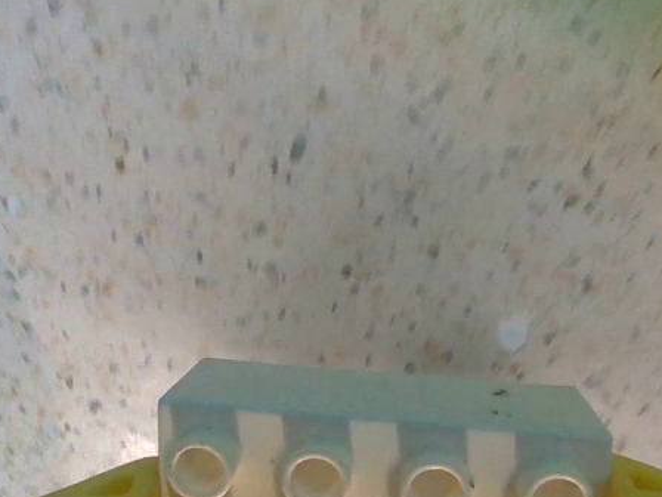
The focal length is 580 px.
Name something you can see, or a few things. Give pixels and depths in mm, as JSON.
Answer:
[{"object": "white eight-stud lego", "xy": [383, 485], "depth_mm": 79}]

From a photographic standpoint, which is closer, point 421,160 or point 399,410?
point 399,410

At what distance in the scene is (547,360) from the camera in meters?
0.127

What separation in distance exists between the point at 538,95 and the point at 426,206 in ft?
0.113

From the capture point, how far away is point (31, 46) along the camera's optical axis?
0.453ft

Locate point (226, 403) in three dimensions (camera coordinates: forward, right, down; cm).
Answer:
(8.3, -1.5, 2.2)

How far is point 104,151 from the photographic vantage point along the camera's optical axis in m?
0.137

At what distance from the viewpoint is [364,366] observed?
13.2 cm

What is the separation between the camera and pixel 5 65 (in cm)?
13.9

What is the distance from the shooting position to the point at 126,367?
139mm

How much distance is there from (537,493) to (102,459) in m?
0.107

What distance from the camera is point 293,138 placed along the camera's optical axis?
13.2 centimetres

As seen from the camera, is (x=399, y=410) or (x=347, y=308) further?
(x=347, y=308)

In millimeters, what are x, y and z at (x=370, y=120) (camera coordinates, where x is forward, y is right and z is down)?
(130, 9, -28)

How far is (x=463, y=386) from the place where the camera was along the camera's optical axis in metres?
0.092

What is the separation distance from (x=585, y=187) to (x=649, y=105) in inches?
0.87

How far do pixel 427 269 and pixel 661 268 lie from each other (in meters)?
0.052

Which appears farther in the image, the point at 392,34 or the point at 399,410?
the point at 392,34
